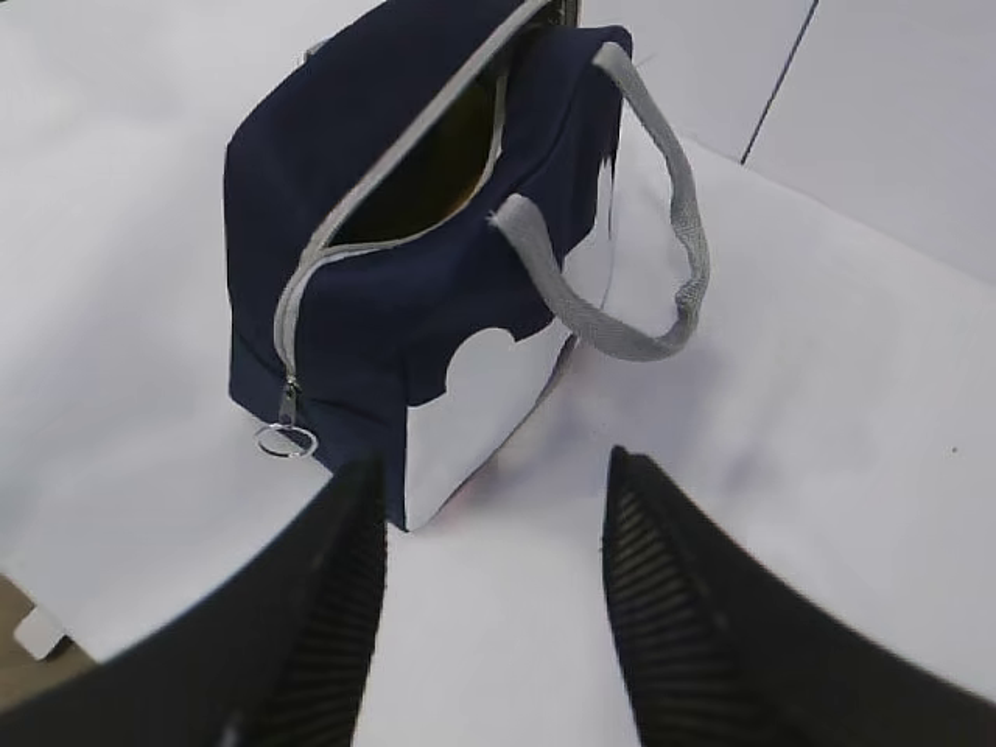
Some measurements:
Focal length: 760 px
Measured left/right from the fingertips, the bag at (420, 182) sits 3 cm left.
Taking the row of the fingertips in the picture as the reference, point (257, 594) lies below it.
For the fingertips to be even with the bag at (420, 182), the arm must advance 26 cm.
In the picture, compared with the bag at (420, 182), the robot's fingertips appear lower.
